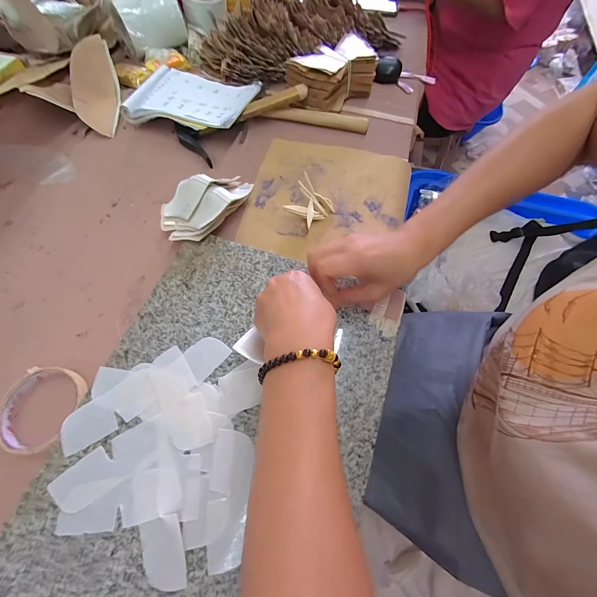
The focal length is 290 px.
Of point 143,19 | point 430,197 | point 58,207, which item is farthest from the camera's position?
point 430,197

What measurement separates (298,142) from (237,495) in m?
0.529

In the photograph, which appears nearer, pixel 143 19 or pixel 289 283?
pixel 289 283

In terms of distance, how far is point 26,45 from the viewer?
47.7 cm

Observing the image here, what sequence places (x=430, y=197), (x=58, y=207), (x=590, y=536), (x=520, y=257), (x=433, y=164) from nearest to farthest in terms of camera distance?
(x=590, y=536) < (x=58, y=207) < (x=520, y=257) < (x=430, y=197) < (x=433, y=164)

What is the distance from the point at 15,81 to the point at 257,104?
1.208 feet

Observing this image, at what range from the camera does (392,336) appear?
1.091 feet

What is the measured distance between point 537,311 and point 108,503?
1.304 feet

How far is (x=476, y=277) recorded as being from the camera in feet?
2.003

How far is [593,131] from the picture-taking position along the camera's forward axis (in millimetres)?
263

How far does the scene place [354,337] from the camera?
0.332m

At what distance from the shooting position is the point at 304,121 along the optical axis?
530 millimetres

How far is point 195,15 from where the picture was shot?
59.4cm

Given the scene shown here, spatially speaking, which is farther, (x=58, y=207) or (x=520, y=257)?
(x=520, y=257)

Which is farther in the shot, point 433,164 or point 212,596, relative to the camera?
point 433,164

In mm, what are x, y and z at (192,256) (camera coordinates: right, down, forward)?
(-140, -55, 378)

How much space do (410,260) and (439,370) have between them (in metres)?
0.145

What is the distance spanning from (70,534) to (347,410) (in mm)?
270

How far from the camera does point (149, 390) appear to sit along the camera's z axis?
0.302m

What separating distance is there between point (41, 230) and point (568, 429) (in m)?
0.612

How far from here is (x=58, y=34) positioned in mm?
482

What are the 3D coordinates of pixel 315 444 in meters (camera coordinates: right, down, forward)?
(0.010, 0.085, 0.168)

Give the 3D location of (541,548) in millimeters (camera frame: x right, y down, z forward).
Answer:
(146, 150, 172)
